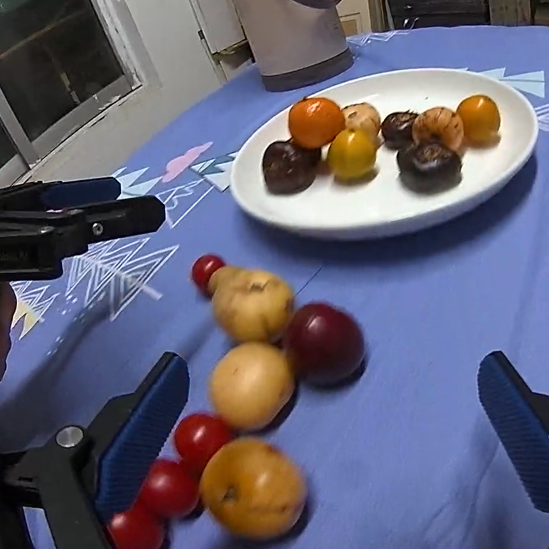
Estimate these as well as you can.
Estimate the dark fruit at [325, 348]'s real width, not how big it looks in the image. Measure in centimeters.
3.6
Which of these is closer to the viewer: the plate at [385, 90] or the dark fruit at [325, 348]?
dark fruit
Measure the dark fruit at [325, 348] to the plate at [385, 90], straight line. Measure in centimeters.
31.6
